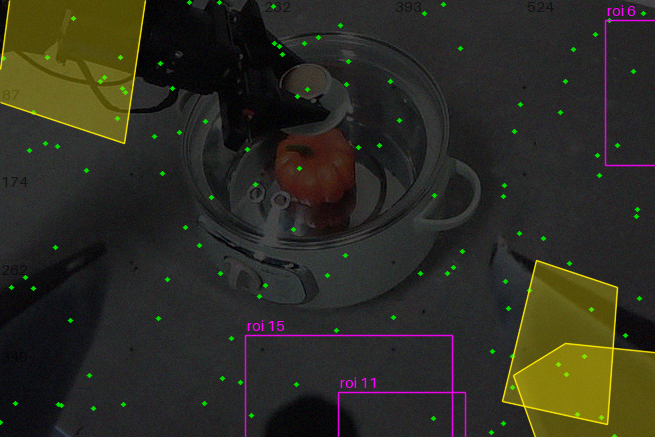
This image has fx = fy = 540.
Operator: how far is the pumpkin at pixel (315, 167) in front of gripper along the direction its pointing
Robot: 347 mm
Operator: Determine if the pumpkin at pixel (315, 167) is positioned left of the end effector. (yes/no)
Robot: no
